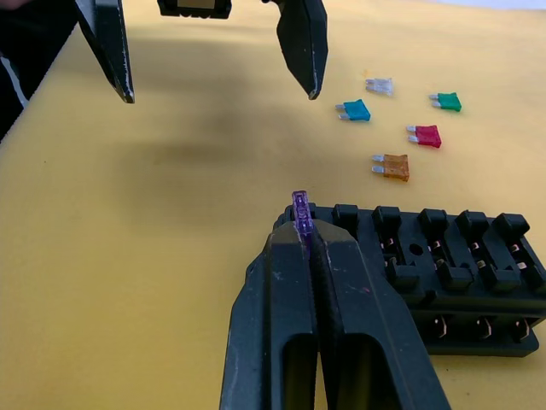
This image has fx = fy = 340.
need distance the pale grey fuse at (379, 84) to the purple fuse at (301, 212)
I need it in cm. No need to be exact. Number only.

15

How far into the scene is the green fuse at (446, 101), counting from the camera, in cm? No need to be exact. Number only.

21

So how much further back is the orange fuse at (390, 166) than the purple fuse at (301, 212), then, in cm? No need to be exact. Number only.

6

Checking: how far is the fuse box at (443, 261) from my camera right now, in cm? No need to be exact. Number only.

11

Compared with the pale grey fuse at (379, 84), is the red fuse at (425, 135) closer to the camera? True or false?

True.

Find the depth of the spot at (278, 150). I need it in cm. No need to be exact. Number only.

17

